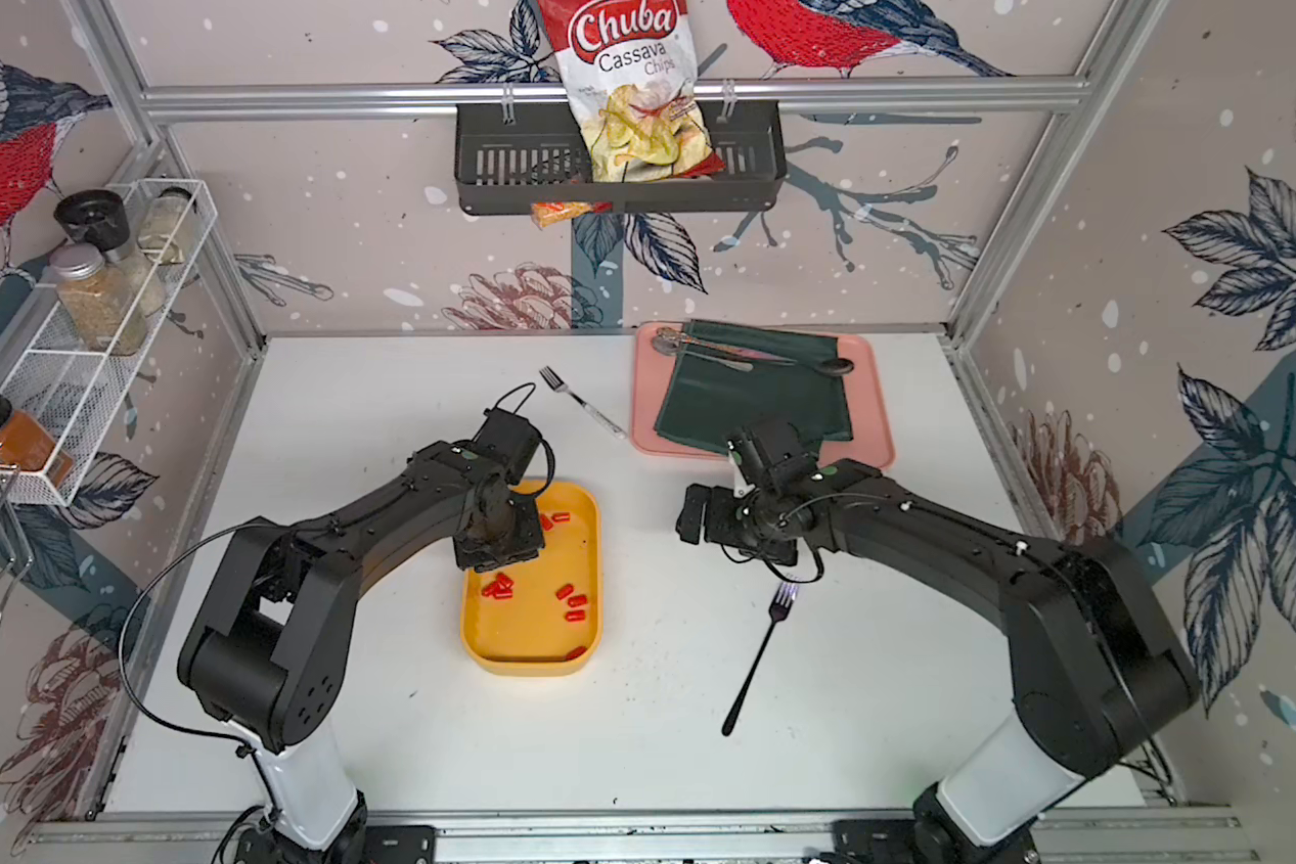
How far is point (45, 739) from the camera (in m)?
0.799
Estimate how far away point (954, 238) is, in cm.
117.8
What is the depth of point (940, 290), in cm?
124.0
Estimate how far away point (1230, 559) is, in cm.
77.6
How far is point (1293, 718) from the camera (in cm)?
71.2
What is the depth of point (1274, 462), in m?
0.723
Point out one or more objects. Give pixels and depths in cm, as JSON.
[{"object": "yellow plastic storage tray", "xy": [540, 616], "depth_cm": 91.7}, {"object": "black lid spice jar", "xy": [97, 216], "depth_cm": 74.8}, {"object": "purple black fork", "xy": [785, 597], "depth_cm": 92.8}, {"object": "red Chuba chips bag", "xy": [623, 31], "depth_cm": 83.0}, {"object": "dark spoon on cloth", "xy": [673, 339], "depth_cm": 120.6}, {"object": "silver fork", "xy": [617, 429], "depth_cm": 110.1}]
